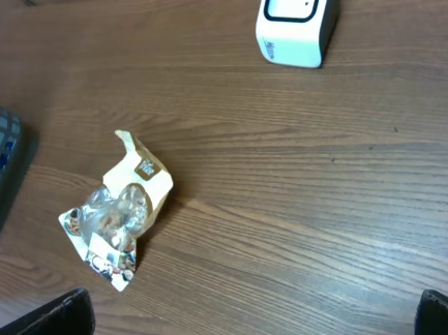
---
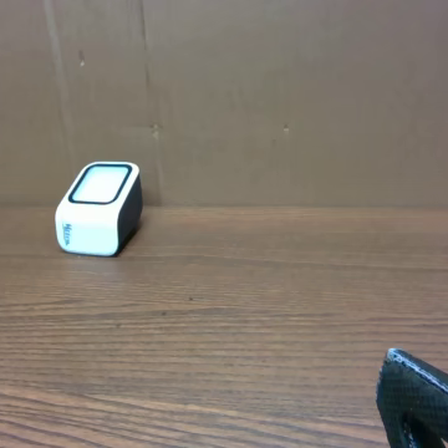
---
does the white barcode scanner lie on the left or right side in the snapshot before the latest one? right
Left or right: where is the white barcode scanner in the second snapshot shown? left
